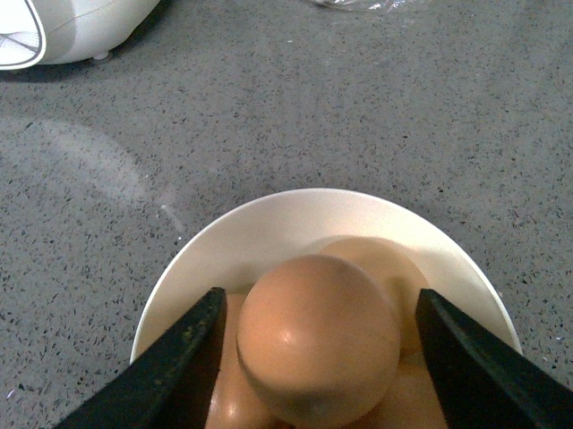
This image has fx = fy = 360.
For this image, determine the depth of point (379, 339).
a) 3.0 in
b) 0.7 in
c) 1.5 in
a
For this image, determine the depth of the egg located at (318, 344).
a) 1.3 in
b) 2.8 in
b
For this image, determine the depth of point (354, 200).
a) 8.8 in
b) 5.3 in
b
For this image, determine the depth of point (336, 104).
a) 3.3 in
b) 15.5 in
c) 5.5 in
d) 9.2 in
d
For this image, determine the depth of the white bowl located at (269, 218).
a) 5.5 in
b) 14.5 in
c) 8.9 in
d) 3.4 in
a
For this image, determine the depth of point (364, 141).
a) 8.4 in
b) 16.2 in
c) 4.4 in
a
